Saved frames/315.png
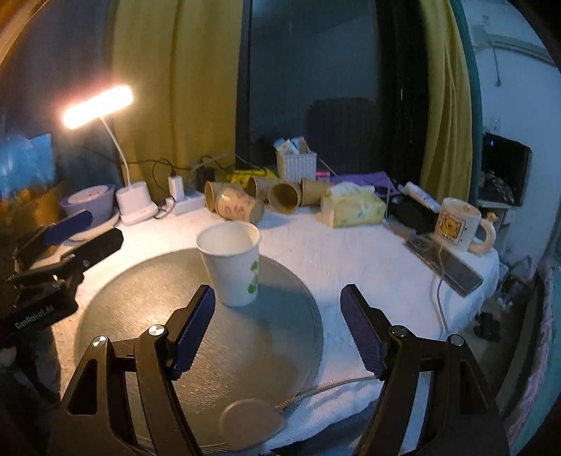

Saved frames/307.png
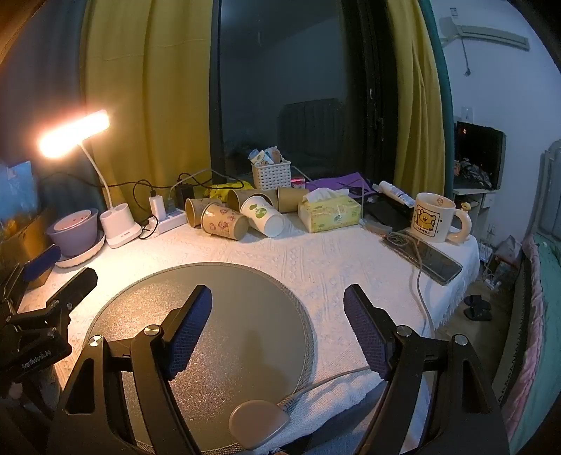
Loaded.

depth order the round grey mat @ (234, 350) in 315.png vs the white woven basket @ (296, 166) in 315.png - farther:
The white woven basket
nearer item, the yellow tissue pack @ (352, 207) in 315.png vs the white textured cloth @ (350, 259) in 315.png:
The white textured cloth
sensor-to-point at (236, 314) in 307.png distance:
0.264 m
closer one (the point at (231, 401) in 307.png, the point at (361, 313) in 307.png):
The point at (361, 313) in 307.png
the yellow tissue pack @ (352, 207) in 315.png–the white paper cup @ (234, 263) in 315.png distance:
0.290 m
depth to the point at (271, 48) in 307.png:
0.650 m
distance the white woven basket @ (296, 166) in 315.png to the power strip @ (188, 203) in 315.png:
0.302 m
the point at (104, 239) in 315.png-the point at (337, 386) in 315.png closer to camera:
The point at (104, 239) in 315.png
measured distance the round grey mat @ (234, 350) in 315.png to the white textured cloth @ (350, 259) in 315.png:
0.226 m
